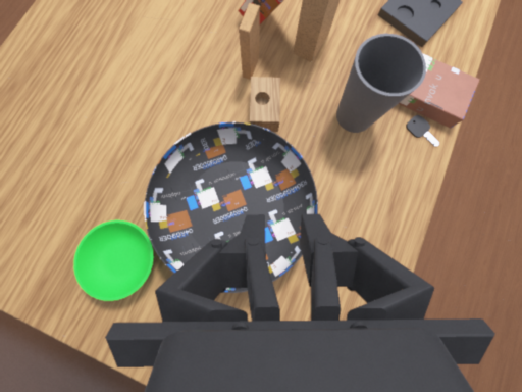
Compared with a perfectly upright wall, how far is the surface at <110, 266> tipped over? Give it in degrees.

89 degrees

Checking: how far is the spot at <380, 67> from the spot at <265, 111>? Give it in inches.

5.7 inches

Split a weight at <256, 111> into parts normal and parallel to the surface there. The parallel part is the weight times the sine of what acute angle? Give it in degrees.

0 degrees

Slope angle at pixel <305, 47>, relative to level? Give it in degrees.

90 degrees

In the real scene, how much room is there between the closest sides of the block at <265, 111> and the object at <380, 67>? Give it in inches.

3.0 inches

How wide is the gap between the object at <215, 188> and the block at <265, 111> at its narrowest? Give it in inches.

0.7 inches

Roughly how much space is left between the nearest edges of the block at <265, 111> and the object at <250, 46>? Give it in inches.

0.5 inches

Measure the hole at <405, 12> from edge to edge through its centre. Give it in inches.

1.0 inches

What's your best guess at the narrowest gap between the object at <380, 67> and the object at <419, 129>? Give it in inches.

1.8 inches

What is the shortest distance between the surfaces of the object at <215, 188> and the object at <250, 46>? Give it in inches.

3.6 inches

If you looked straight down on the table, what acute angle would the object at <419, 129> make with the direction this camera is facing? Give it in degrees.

44 degrees

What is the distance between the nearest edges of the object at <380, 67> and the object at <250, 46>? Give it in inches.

4.7 inches

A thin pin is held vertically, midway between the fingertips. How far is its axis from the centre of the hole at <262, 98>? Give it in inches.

7.3 inches

